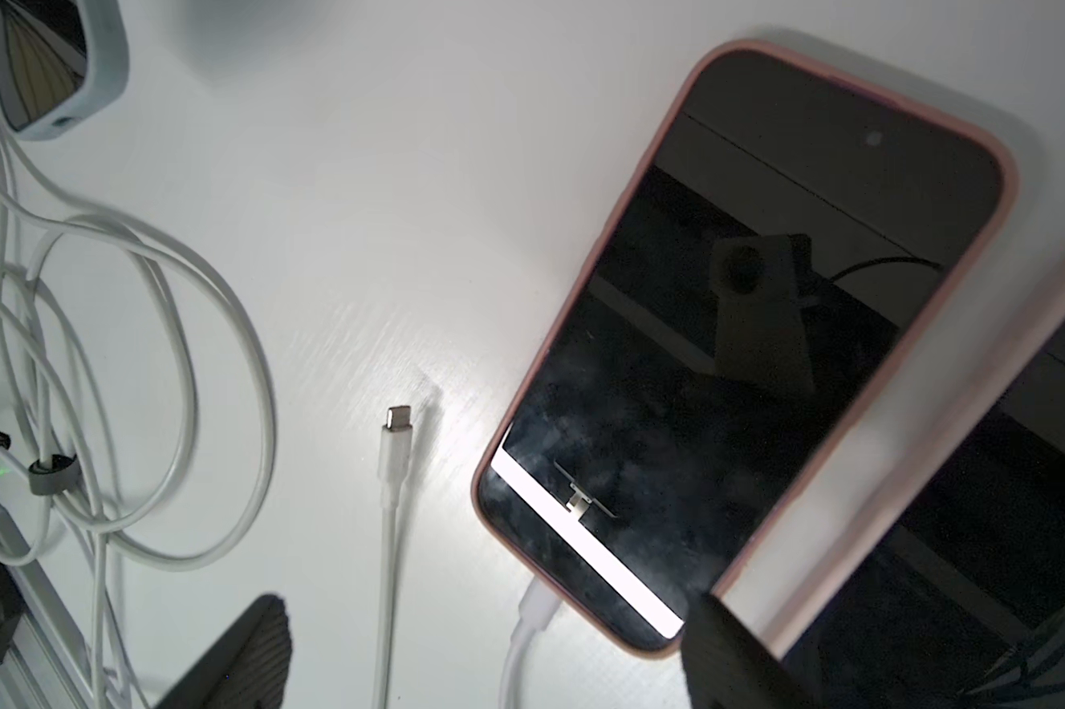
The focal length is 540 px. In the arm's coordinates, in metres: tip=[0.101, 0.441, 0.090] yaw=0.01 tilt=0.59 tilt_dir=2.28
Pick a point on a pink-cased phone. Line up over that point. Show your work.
Pink-cased phone: pixel (749, 339)
Spot straight below the gripper: (580, 493)
Gap right in the picture: about 0.044 m
Gap up in the picture: about 0.044 m
Picture right, in the arm's axes = (cos(yaw), sin(yaw)) = (cos(0.01), sin(0.01)) = (1.000, 0.010)
Picture up, in the arm's axes = (-sin(yaw), cos(yaw)) = (-0.010, 1.000)
Move = gap right * picture right + gap up * picture up = 0.044 * (1.000, 0.010) + 0.044 * (-0.010, 1.000) = (0.044, 0.044) m
New position = tip + move = (0.101, 0.441) + (0.044, 0.044) = (0.145, 0.485) m
Distance to move = sqrt(0.044^2 + 0.044^2) = 0.062 m
Lined up before moving (within 0.02 m)? 0.062 >= 0.02, so no
